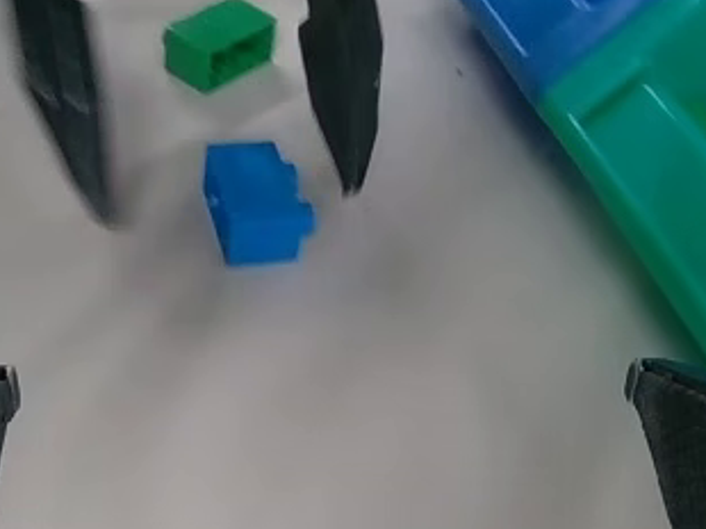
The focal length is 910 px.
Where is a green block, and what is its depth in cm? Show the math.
Location: (224, 39)
Opposite edges: (166, 70), (272, 17)
Size in pixels = √((272 − 166)² + (70 − 17)²) = 119 px
Physical size ≈ 3.7 cm
Distance from the camera = focal length × physical size / size in pixels = 910 × 3.7 / 119 = 28.3 cm
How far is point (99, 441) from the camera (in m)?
0.198
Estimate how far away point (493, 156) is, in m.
0.274
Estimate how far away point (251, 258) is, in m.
0.234
